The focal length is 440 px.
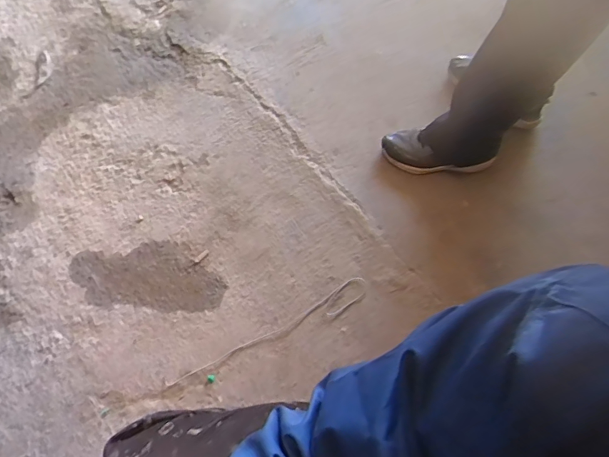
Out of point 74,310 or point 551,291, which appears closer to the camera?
point 551,291

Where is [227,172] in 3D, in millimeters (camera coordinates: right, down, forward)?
(-186, -135, 1073)

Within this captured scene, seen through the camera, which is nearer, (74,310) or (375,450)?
(375,450)

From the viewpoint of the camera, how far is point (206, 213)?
1.026 m

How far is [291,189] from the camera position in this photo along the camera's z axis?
3.447ft

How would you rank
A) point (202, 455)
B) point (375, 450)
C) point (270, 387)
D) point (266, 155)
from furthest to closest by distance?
point (266, 155), point (270, 387), point (202, 455), point (375, 450)

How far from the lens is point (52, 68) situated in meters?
1.163

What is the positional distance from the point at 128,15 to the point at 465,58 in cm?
94.2

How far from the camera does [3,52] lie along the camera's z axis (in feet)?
3.857

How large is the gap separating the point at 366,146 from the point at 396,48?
12.80 inches

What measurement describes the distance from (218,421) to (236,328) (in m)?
0.461

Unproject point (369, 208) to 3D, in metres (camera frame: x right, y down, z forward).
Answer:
(0.151, -0.046, 1.037)

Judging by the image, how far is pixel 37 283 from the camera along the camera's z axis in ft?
3.069

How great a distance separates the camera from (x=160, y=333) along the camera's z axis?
0.909 metres

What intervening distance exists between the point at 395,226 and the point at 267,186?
0.313 meters

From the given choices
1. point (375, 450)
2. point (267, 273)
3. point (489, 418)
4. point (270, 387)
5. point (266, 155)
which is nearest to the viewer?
point (489, 418)

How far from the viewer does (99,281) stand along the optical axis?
944 mm

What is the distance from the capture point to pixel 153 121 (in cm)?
112.2

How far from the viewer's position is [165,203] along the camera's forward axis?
1.030 m

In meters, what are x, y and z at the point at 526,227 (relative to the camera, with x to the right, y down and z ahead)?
(0.606, -0.003, 1.213)

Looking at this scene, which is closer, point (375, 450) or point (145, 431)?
point (375, 450)

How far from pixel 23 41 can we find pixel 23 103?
8.08 inches

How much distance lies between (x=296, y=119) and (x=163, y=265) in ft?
1.573
